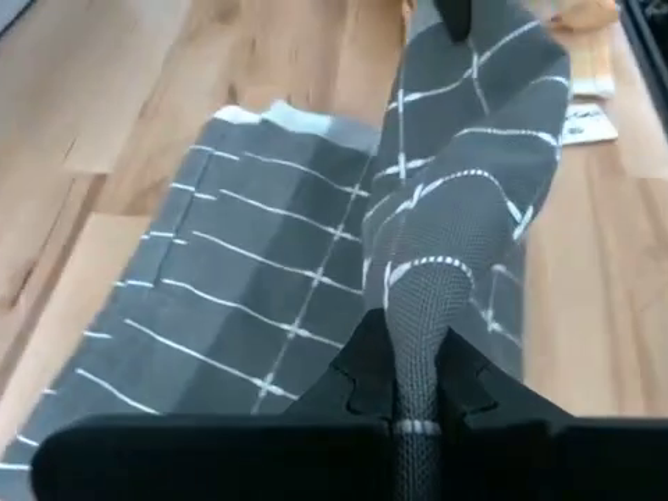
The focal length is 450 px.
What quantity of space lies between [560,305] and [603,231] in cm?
6.2

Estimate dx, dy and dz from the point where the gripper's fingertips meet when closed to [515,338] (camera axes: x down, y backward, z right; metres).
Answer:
(0.025, -0.117, 0.078)

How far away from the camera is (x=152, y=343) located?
23.1cm

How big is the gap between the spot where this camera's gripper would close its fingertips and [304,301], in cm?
13.6

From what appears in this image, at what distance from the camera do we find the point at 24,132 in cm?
31.8

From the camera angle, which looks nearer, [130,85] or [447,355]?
[447,355]

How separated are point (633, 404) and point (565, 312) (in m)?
0.053

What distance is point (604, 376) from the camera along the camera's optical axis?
215mm

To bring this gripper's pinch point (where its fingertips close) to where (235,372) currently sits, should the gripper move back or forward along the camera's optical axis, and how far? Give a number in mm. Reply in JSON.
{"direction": "forward", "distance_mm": 113}

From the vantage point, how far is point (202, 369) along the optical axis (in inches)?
8.77

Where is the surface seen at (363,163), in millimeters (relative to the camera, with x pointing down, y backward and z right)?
(-56, -291, 20)

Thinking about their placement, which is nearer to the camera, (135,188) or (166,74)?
(135,188)

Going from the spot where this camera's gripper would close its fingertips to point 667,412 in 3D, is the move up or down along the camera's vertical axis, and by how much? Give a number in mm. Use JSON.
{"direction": "down", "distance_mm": 57}

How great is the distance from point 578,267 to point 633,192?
75 mm

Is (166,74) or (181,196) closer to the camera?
(181,196)

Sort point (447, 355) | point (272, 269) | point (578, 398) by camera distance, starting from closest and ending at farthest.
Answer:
point (447, 355) < point (578, 398) < point (272, 269)

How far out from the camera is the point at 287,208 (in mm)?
274

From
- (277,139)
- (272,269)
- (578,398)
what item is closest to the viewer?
(578,398)

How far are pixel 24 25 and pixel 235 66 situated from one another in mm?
189

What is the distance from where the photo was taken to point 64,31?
1.250ft

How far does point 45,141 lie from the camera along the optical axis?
0.313 meters

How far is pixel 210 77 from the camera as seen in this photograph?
34.7cm

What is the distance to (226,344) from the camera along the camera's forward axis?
229 millimetres

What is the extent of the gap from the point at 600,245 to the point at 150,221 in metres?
0.266

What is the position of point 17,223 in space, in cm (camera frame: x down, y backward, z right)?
(-1.6, -27.6, -18.9)

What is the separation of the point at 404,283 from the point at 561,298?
0.591 feet

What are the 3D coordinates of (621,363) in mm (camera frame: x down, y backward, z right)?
(57, -218, 144)
